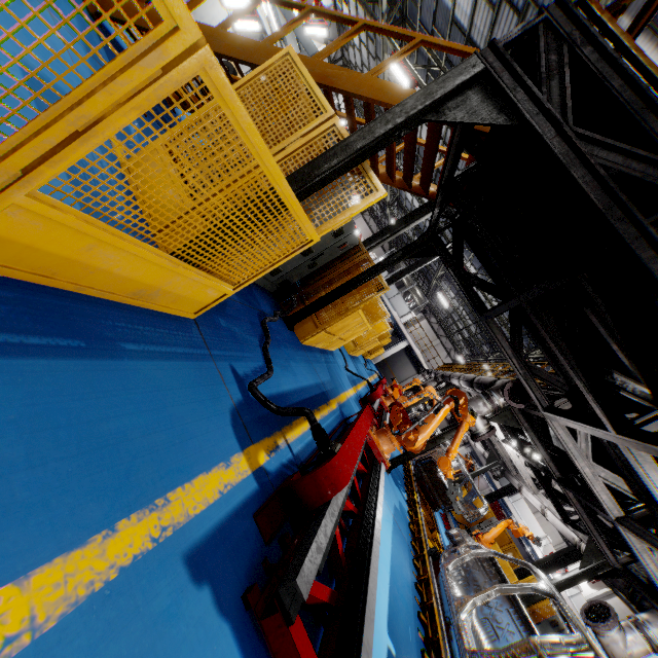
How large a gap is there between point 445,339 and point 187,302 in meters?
41.2

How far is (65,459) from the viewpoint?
1498 mm

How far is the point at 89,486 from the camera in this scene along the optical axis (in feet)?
5.03

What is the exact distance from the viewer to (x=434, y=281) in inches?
1090

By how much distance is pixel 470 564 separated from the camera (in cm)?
560

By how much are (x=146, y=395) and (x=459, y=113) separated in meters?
3.32

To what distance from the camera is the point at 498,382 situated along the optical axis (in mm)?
7648

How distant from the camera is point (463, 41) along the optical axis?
11375mm

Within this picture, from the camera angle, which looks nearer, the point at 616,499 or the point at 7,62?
the point at 7,62

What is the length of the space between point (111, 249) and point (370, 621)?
3155 mm

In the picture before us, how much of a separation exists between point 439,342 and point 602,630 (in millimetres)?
36174

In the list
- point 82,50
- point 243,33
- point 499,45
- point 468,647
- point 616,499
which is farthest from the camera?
point 243,33

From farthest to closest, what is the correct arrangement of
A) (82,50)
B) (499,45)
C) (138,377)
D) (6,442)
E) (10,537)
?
(82,50) → (499,45) → (138,377) → (6,442) → (10,537)

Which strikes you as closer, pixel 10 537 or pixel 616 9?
pixel 10 537

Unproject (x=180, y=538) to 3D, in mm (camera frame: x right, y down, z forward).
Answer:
(-826, 1163, 1828)

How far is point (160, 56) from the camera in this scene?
3.88 ft

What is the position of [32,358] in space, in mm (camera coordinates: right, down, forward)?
(-1449, 143, 1607)

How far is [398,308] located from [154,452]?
29600mm

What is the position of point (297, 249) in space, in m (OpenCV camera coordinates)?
(-0.30, -0.76, 3.12)

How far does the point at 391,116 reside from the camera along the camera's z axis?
2.84m

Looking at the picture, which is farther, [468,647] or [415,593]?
[415,593]

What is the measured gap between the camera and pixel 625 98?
2.54m

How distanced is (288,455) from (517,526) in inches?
450
